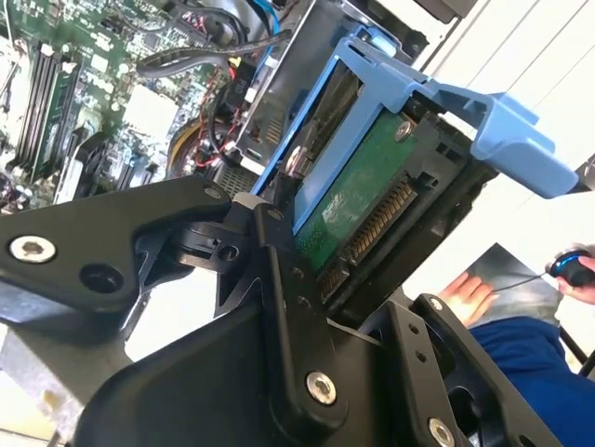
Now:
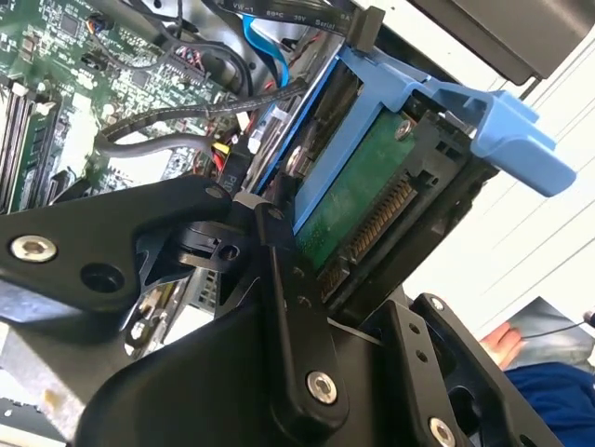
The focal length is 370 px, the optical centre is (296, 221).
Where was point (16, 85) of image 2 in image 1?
[44, 46]
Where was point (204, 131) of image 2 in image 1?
[206, 89]
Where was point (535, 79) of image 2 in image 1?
[458, 18]
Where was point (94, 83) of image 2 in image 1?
[110, 45]
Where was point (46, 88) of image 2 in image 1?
[69, 49]
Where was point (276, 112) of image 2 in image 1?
[270, 61]
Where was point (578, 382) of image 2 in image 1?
[544, 333]
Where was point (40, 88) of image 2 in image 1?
[64, 50]
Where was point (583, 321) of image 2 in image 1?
[545, 272]
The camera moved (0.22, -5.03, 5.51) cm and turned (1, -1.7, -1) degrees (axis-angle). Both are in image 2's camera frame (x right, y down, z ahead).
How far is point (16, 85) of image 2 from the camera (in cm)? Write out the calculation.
In image 1: (44, 46)
Lens distortion: small
Corrected for the turn = (44, 46) rotated by (-1, 1.7, 1) degrees = (65, 53)
Disparity in x = 65 − 16 = 49 px
Pixels from centre = 65 − 296 = -231 px
Depth = (focal length × move right − pixels from centre × move ahead) / disparity = (370 × 0.22 − (-231) × 5.51) / 49 = (81.4 − (-1272.81)) / 49 = 1354.21 / 49 = 27.6 cm
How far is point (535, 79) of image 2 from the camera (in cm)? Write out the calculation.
In image 1: (458, 18)
Lens distortion: small
Corrected for the turn = (458, 18) rotated by (-1, 1.7, 1) degrees = (473, 27)
Disparity in x = 473 − 535 = -62 px
Pixels from centre = 473 − 296 = 177 px
Depth = (focal length × move right − pixels from centre × move ahead) / disparity = (370 × 0.22 − 177 × 5.51) / (-62) = (81.4 − 975.27) / (-62) = -893.87 / (-62) = 14.4 cm
